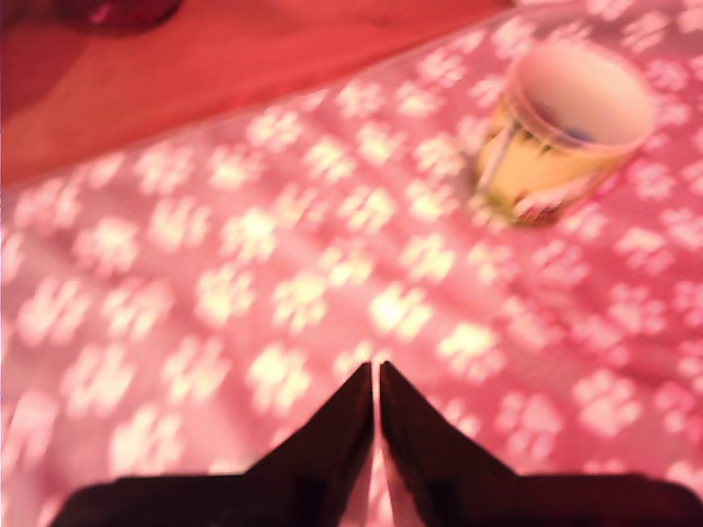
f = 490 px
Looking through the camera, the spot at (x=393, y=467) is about 9.8 cm away.
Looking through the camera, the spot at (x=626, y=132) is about 28.0 cm away.
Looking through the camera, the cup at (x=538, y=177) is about 27.8 cm away.
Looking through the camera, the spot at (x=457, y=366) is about 26.8 cm away.
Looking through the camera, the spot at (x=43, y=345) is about 25.2 cm away.
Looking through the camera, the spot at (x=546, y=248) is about 31.3 cm away.
